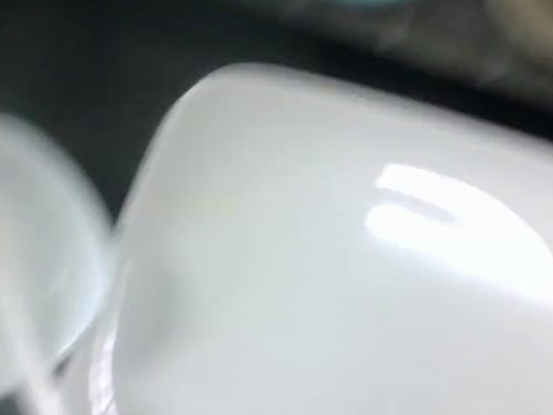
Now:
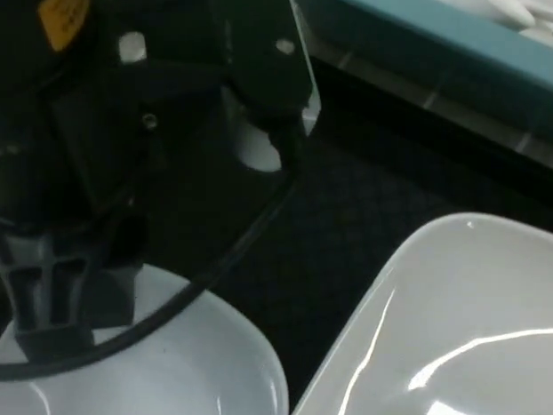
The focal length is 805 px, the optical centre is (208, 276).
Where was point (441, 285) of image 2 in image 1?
[236, 152]
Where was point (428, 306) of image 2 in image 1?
[227, 173]
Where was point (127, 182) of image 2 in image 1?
moved
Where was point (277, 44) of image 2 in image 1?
moved
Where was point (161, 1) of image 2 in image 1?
moved
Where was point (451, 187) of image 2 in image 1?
[239, 51]
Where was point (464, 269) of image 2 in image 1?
[254, 134]
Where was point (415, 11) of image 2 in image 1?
out of view
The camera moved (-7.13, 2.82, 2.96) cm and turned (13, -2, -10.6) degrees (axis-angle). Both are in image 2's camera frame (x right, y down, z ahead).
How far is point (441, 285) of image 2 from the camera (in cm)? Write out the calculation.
In image 1: (236, 152)
Lens distortion: small
With the camera's turn undone = (236, 152) rotated by (-13, 2, 10.6) degrees = (269, 344)
Disparity in x = 269 - 441 = -172 px
Pixels from centre = 269 - 208 = 61 px
Depth = (focal length × move right - pixels from centre × move ahead) / disparity = (805 × (-7.13) - 61 × 2.96) / (-172) = (-5739.65 - 180.56) / (-172) = -5920.21 / (-172) = 34.4 cm
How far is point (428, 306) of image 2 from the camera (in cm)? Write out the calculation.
In image 1: (227, 173)
Lens distortion: small
With the camera's turn undone = (227, 173) rotated by (-13, 2, 10.6) degrees = (257, 363)
Disparity in x = 257 - 428 = -171 px
Pixels from centre = 257 - 208 = 49 px
Depth = (focal length × move right - pixels from centre × move ahead) / disparity = (805 × (-7.13) - 49 × 2.96) / (-171) = (-5739.65 - 145.04) / (-171) = -5884.69 / (-171) = 34.4 cm
